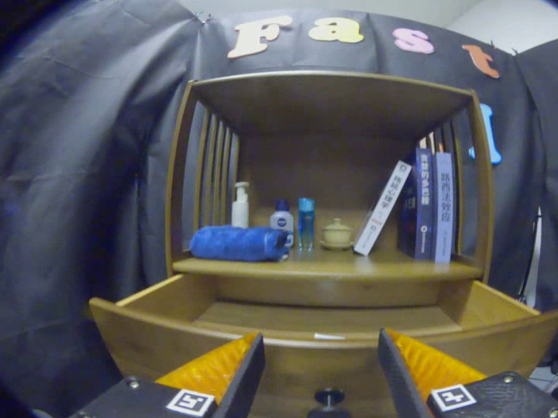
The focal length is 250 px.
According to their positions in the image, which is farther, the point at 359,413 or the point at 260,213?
the point at 260,213

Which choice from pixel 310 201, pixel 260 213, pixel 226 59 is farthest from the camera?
pixel 226 59

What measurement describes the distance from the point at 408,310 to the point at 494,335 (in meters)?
0.332

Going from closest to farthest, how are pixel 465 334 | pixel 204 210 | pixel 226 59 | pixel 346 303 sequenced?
pixel 465 334
pixel 346 303
pixel 204 210
pixel 226 59

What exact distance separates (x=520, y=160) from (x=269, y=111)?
0.967 m

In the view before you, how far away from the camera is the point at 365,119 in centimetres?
57.0

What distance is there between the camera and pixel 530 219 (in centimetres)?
64.8

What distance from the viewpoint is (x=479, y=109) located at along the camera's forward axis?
335mm

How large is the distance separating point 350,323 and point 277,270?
17.6cm

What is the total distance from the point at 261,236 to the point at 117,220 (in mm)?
559

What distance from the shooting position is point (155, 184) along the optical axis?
0.795m

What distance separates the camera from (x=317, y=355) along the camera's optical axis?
0.153 meters

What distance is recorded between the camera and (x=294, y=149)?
0.748 m

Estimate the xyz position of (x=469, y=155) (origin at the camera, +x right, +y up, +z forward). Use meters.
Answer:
(0.660, 0.250, 0.705)

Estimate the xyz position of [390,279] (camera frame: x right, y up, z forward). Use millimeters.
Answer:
(167, -122, 344)

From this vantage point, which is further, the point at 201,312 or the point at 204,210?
the point at 204,210

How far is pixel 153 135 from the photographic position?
2.660 feet

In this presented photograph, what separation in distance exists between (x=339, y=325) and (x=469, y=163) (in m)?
0.778

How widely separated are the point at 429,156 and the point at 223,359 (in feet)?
1.807

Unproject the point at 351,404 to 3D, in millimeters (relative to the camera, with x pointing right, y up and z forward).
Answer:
(54, -191, 148)

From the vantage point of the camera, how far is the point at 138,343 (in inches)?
7.51

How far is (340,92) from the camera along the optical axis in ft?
1.460

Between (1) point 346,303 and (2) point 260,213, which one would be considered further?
(2) point 260,213
